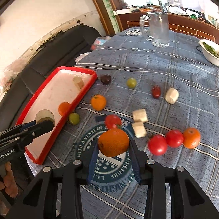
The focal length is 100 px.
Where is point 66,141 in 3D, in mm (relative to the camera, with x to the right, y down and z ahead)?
(-100, 74, 218)

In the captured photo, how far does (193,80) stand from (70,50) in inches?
43.23

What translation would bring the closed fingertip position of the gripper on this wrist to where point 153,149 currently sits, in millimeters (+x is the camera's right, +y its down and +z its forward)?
(62, 17, 14)

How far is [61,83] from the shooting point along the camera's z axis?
33.6 centimetres

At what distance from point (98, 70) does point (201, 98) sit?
31.3cm

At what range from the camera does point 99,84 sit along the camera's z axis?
0.951ft

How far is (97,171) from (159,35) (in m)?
0.47

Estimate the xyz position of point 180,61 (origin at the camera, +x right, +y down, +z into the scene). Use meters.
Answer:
(0.227, -0.160, 0.249)

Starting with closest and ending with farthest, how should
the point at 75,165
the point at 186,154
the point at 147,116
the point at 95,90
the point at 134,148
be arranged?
1. the point at 75,165
2. the point at 134,148
3. the point at 186,154
4. the point at 147,116
5. the point at 95,90

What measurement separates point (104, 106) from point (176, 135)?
0.514 ft

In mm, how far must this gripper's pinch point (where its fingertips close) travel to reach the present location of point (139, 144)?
65

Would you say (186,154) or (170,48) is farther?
(170,48)

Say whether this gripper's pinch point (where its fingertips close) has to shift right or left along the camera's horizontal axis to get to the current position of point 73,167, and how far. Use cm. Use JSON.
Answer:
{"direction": "left", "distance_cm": 3.4}

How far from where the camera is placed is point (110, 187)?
0.14 meters

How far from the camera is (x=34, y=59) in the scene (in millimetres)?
738

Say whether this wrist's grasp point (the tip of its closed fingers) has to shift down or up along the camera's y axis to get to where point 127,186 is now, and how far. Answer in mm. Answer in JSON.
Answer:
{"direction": "down", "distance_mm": 83}

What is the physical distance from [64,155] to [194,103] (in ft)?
1.01

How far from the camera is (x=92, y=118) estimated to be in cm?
23.2

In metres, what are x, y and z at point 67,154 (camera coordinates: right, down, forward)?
(-0.092, 0.098, 0.198)

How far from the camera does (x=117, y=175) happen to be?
0.498 feet

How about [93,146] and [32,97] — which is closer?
[93,146]

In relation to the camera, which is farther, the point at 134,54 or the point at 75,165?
the point at 134,54

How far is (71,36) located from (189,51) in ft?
3.69

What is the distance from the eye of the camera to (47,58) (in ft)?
2.61

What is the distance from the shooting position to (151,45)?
1.118 feet

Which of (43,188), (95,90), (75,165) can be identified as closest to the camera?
(43,188)

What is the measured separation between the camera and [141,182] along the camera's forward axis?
0.201 feet
